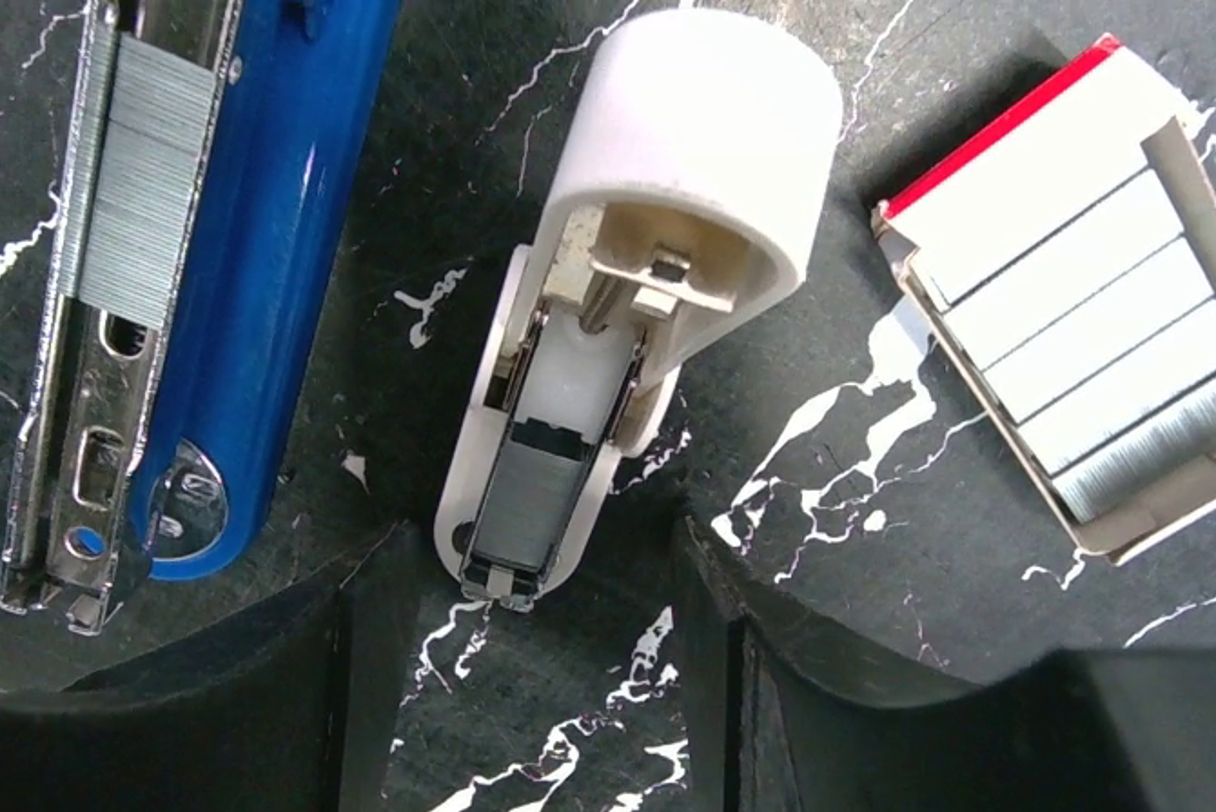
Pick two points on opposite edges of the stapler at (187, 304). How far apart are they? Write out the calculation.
True size ≈ 4.0 cm
Edges: (50, 273), (313, 334)
Size in pixels = √((313 − 50)² + (334 − 273)²) = 270 px
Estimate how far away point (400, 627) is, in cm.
12.7
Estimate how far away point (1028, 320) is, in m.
0.12
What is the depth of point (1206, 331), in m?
0.13
